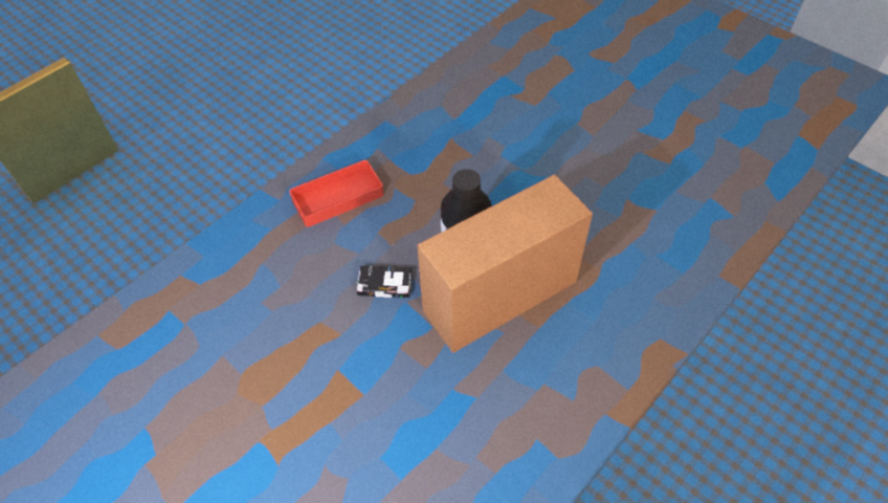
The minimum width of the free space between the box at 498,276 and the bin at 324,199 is 18 centimetres.
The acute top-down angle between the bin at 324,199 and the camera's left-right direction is 28 degrees.
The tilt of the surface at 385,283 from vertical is 90 degrees.
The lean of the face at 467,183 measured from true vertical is 89 degrees.
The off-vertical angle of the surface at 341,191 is 90 degrees.
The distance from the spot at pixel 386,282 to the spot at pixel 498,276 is 17 centimetres.
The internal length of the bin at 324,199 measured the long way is 11 centimetres.
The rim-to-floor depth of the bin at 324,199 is 2 centimetres.
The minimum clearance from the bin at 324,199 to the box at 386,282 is 9 centimetres.
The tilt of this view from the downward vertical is 36 degrees.
